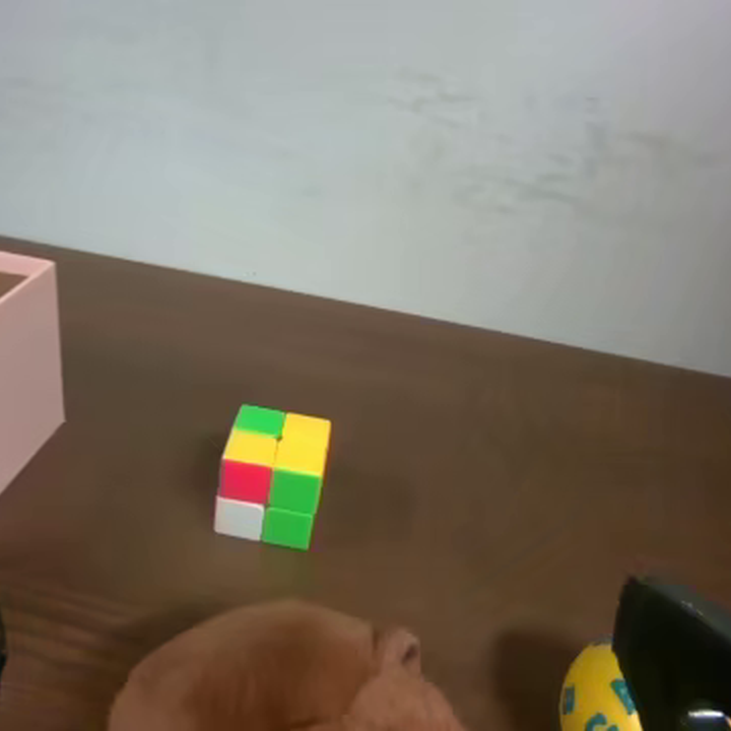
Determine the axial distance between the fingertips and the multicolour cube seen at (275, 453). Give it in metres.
0.207 metres forward.

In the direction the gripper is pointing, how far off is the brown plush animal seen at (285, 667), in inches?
3.2 inches in the pointing direction.

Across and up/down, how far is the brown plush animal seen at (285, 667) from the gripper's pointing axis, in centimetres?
Go 1.1 centimetres left and 10.7 centimetres down.

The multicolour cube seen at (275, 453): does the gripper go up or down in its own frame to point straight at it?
Move the gripper down.

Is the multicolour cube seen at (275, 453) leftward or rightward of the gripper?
For the multicolour cube seen at (275, 453), it's left.

